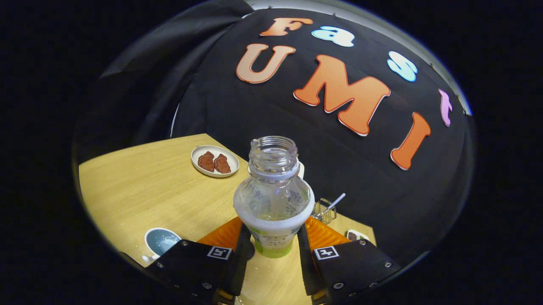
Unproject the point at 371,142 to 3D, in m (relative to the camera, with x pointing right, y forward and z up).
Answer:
(0.379, 0.450, 0.072)

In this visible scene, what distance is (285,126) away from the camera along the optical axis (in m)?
0.575

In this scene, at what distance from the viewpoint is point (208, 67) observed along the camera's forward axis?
2.147 feet

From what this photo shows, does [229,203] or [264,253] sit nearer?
[264,253]

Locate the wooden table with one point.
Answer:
(140, 190)

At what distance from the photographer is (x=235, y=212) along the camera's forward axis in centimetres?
35.8

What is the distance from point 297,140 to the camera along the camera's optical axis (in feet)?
1.870

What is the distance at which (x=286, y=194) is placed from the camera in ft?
0.293

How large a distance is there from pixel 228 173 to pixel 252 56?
69.2cm

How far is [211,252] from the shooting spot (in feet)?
0.205

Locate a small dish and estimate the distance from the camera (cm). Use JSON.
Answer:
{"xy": [354, 235], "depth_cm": 38.5}

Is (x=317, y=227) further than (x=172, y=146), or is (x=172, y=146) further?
(x=172, y=146)

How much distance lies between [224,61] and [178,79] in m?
0.347

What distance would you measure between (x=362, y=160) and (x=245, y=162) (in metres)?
0.514

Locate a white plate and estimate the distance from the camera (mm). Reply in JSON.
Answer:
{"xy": [215, 161], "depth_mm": 523}

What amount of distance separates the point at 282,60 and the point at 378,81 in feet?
1.459

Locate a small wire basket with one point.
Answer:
(324, 210)

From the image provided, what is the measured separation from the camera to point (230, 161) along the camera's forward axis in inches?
22.53

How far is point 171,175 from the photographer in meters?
0.351

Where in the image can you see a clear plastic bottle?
(273,199)

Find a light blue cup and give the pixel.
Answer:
[161, 241]

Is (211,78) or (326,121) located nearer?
(326,121)

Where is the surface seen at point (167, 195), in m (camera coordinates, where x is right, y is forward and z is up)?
(-0.292, 0.282, -0.119)
